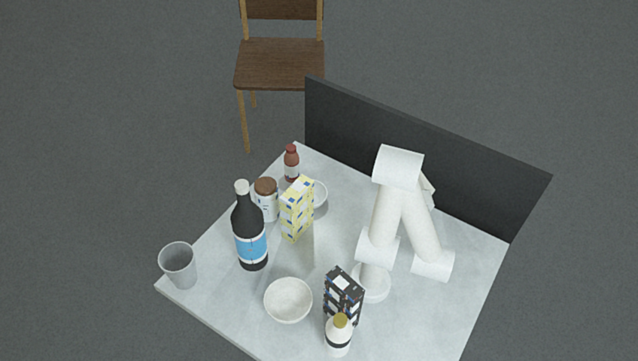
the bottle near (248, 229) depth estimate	3.4 feet
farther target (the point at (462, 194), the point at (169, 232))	the point at (169, 232)
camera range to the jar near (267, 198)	3.9 feet
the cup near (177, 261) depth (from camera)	3.7 feet
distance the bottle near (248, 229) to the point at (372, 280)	1.0 feet
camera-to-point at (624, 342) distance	6.1 feet
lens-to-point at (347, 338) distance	3.1 feet
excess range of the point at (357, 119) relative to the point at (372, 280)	0.9 feet
